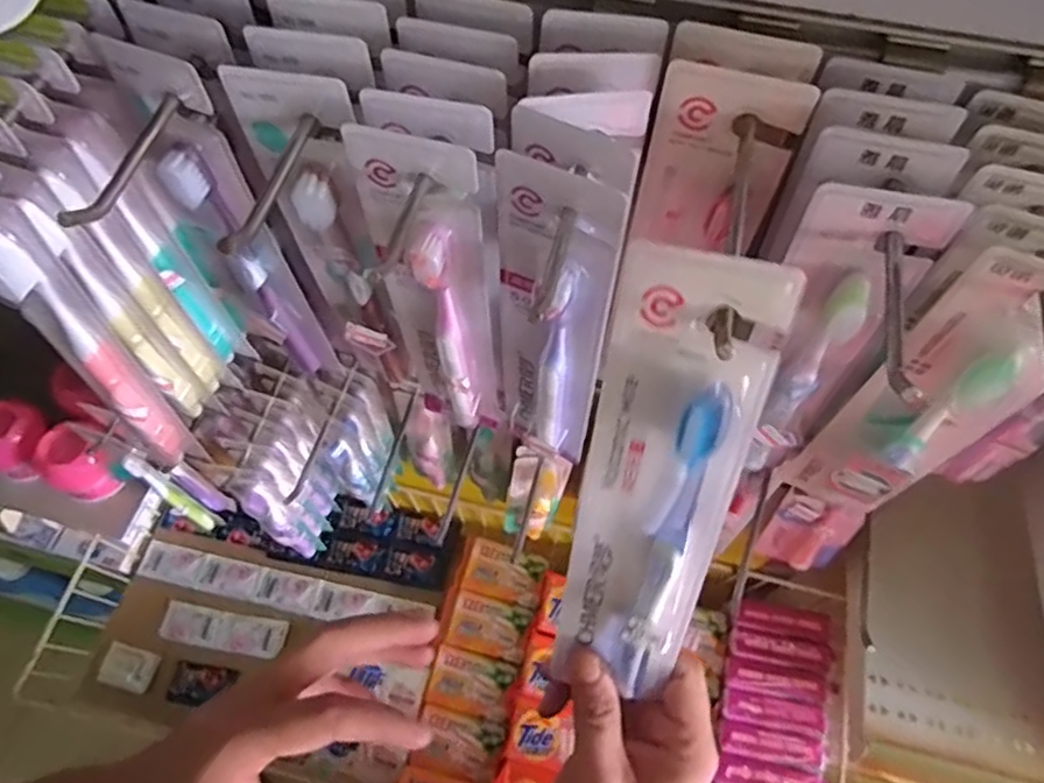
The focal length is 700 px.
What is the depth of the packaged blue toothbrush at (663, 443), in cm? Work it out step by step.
Edge pixels: (717, 254), (629, 698)
Actual size parallel to the image plane ≈ 18.2 cm
Size in the image = √((717 − 629)² + (698 − 254)²) = 453 px
Depth = focal length × actual size ÷ size in the image = 700 × 18.2 ÷ 453 = 28.1 cm
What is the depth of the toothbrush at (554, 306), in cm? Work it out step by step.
Edge pixels: (564, 171), (520, 438)
Actual size parallel to the image plane ≈ 13.0 cm
Size in the image = √((564 − 520)² + (438 − 171)²) = 271 px
Depth = focal length × actual size ÷ size in the image = 700 × 13.0 ÷ 271 = 33.6 cm
